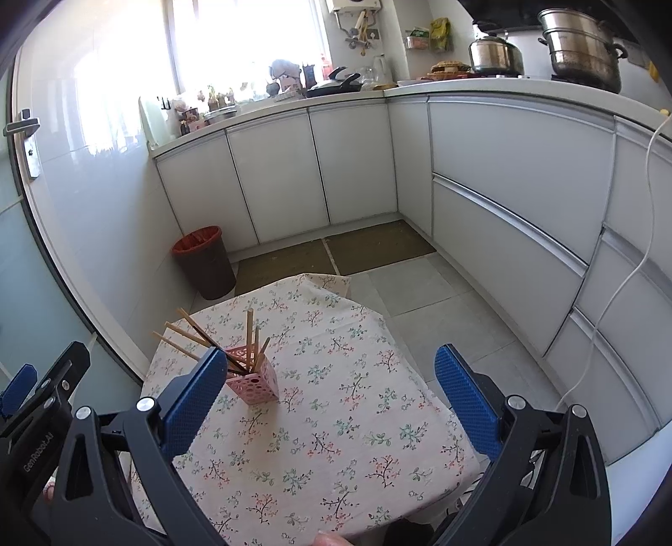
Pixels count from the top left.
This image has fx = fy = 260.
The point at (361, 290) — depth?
42.2 inches
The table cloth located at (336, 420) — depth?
15.8 inches
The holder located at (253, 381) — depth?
15.9 inches
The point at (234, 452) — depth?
14.3 inches
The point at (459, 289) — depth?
38.0 inches
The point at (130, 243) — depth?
29.8 inches
